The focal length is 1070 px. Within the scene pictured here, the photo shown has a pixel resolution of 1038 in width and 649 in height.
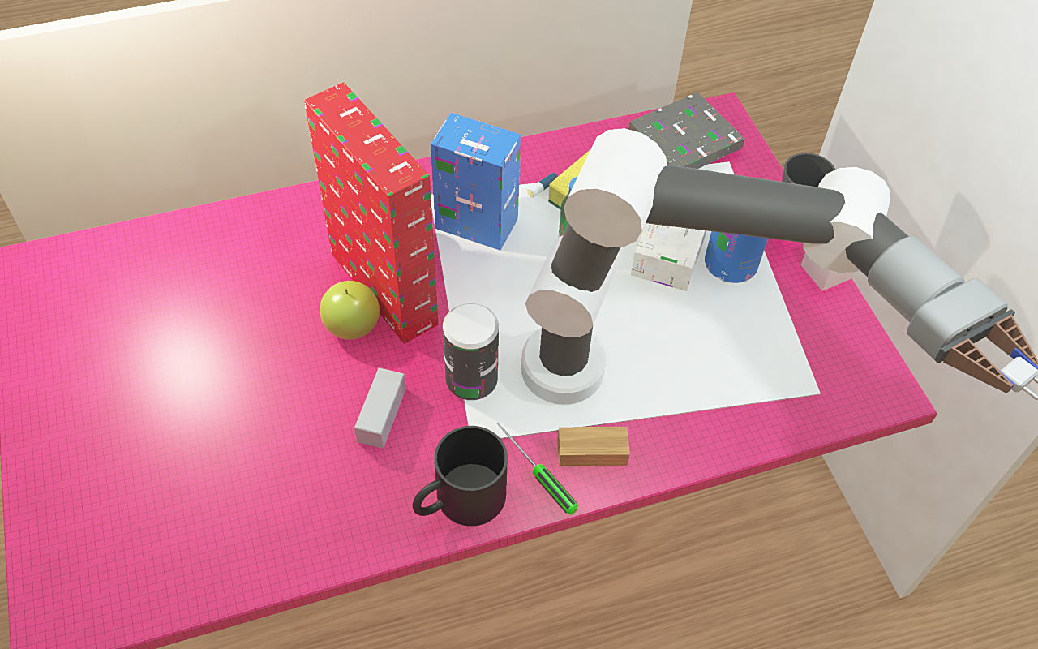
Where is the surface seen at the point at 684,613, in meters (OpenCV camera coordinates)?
(0.305, 0.534, 1.982)

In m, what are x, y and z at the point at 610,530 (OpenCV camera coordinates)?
(0.177, 0.398, 2.075)

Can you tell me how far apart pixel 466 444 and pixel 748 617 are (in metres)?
0.966

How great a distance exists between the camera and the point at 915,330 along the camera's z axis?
111.5 centimetres

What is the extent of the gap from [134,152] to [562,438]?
0.856m

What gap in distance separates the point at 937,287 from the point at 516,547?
1137 mm

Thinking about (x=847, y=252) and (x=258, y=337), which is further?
(x=258, y=337)

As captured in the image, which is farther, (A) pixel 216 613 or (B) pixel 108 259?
(B) pixel 108 259

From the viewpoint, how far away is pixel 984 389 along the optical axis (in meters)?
1.606

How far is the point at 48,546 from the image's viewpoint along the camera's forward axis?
47.89 inches

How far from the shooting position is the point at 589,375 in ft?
4.350

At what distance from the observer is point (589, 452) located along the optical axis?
1.273 meters

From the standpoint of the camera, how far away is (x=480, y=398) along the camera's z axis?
1.337 m

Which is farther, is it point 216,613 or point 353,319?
point 353,319

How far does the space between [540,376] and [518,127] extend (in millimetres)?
700

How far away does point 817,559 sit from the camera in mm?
2051

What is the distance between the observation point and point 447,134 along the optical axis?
4.519 feet

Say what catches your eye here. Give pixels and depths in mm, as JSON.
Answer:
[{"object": "box", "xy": [689, 132], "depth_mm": 1597}, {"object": "charger", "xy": [1021, 375], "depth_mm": 1069}]
